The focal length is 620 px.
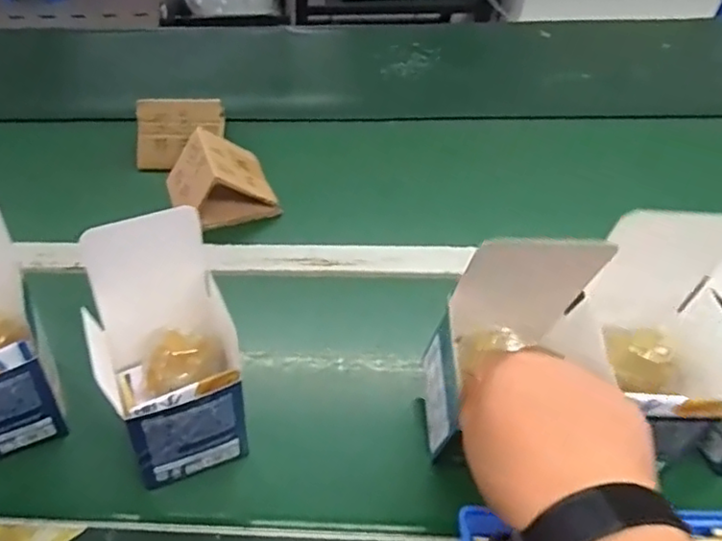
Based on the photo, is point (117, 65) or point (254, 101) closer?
point (254, 101)

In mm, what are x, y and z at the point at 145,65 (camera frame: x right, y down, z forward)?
(-389, -369, 1044)

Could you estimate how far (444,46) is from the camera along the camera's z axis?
98.3cm

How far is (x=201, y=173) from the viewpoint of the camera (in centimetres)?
64.3

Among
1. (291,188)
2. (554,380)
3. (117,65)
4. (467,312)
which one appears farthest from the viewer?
(117,65)

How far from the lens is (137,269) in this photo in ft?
1.37

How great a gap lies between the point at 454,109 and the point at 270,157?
0.30 metres

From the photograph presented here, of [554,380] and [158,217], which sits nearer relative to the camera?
[554,380]

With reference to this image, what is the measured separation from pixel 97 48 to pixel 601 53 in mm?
824

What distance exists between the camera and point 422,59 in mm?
971

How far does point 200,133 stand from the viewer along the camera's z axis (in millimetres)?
676

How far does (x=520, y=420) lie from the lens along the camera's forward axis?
331 millimetres

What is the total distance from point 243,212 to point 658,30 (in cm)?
77.4

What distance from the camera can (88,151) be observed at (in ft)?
2.79

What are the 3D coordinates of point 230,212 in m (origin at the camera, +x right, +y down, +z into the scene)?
(-0.146, -0.065, 0.666)

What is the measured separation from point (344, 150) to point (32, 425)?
1.827 ft

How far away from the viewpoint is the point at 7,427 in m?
0.43

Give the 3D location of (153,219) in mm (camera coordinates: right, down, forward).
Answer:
(-141, -35, 398)

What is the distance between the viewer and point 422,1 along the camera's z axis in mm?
2284

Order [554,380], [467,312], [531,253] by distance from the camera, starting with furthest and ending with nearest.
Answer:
[467,312] → [531,253] → [554,380]

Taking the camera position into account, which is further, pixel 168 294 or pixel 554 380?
pixel 168 294

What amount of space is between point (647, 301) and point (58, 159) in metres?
0.75

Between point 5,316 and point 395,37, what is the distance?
2.620ft
